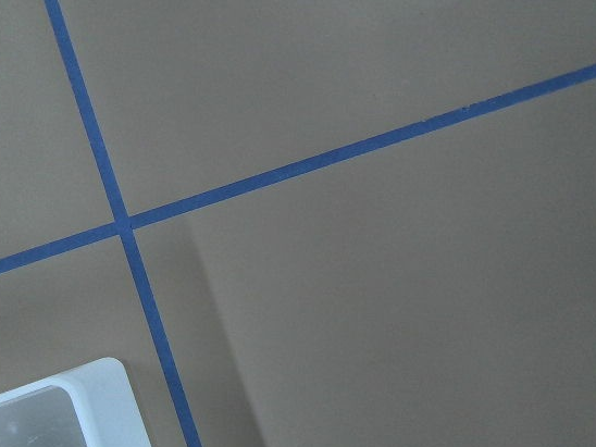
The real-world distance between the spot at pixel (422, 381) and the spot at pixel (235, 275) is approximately 157mm.
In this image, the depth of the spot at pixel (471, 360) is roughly 371mm.
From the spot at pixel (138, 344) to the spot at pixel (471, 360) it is 243mm.
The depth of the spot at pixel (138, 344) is 363mm.
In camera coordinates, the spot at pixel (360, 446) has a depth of 365mm.
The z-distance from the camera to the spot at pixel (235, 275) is 368mm.
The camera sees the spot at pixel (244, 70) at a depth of 375mm.
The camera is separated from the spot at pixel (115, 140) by 369mm.
